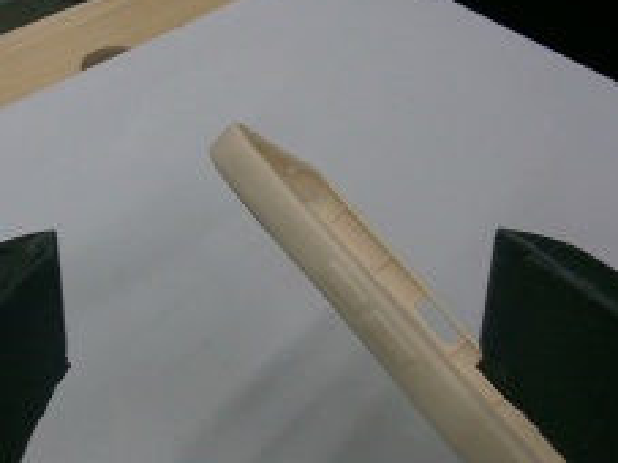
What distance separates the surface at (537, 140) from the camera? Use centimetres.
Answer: 39.0 centimetres.
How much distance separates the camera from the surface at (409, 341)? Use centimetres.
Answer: I'd say 13.0 centimetres.
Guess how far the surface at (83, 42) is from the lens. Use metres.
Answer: Depth: 0.416 metres.
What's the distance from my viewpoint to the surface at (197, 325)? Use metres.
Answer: 0.268 metres.
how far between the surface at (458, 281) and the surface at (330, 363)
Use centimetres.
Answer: It's about 8.3 centimetres.
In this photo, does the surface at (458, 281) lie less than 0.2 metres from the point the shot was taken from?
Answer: nope
